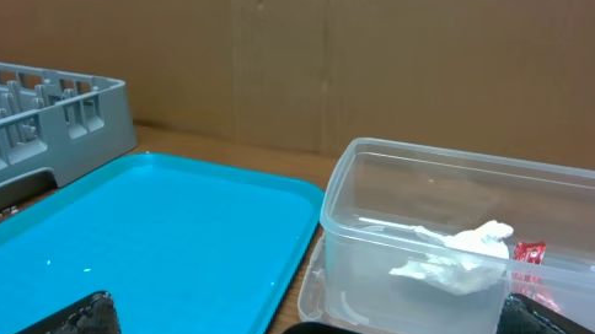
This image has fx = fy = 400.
**Question:** i need the depth for pixel (3,22)
A rough figure will do. Don't use digits.
**Answer:** thirty inches

**Question:** From where this photo was taken, how far away is pixel (162,290)? A rough figure will do. Don't use digits.
**Answer:** fourteen inches

**Question:** Camera-to-pixel (387,0) range? A rough figure will do. Don't use digits.
**Answer:** twenty-one inches

**Question:** Tell me how far into the scene pixel (476,10) sits, measured from the camera. A rough figure will do. Don't use digits.
**Answer:** twenty inches

**Question:** Tell me whether pixel (7,53) is closer to the camera than pixel (355,47). Return a boolean.
**Answer:** false

**Question:** How much distance separates the camera from pixel (494,93)? A rough figure will do. Don't use digits.
**Answer:** twenty-one inches

**Question:** What is the true 3D distance from pixel (162,290) to pixel (3,22)? A rough figure will do. Don't use digits.
**Answer:** twenty-nine inches

